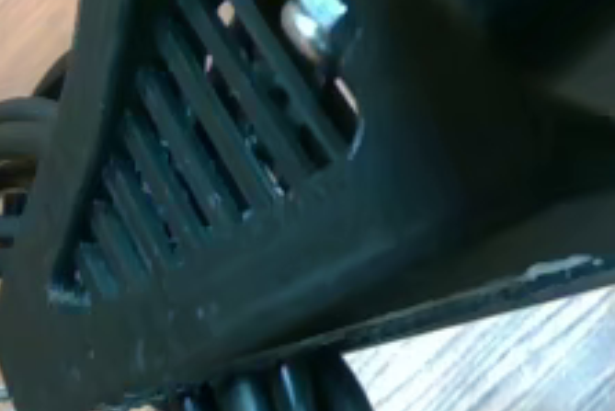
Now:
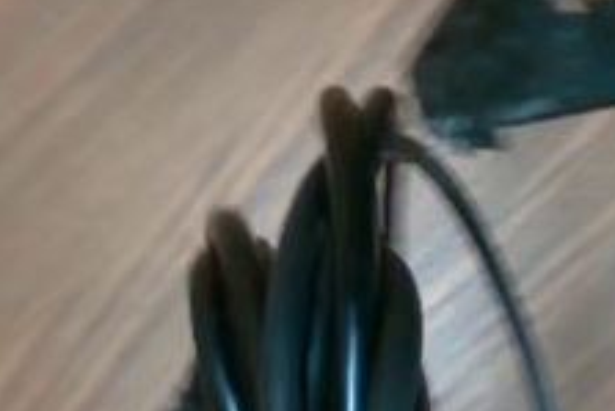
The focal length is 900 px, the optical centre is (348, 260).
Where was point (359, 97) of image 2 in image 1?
hidden
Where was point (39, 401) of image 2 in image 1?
hidden
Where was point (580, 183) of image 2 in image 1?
out of view
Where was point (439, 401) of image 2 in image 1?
[490, 395]
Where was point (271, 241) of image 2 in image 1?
hidden
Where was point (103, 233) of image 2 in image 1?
hidden
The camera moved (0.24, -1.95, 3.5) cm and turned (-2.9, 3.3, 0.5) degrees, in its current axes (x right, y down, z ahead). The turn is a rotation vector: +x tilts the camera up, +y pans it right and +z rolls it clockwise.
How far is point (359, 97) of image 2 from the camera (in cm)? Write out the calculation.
Match in image 1: hidden, so can't triangulate
Estimated depth ≈ 43.3 cm
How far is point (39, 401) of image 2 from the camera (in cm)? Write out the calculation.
Match in image 1: hidden, so can't triangulate
Estimated depth ≈ 41.4 cm
